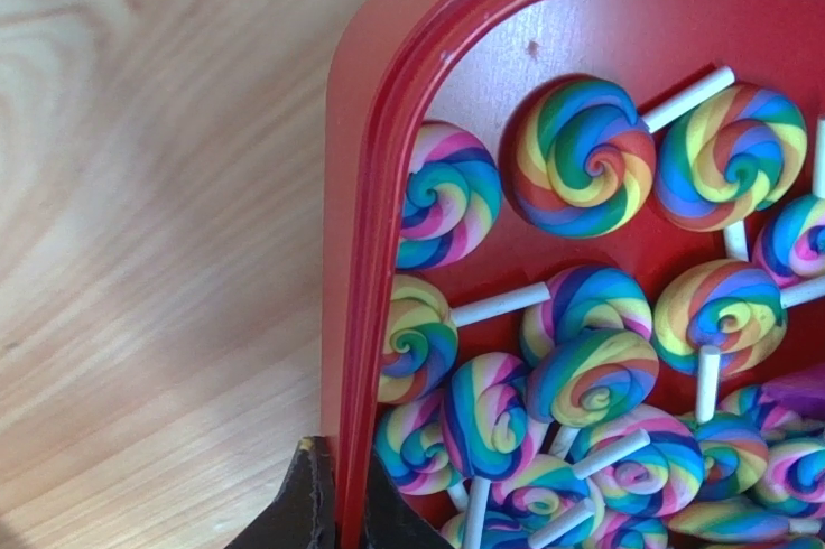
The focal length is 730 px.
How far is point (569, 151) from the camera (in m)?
0.13
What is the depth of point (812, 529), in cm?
16.9
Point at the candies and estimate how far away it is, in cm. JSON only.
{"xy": [591, 377], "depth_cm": 14.6}
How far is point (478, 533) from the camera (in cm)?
16.3
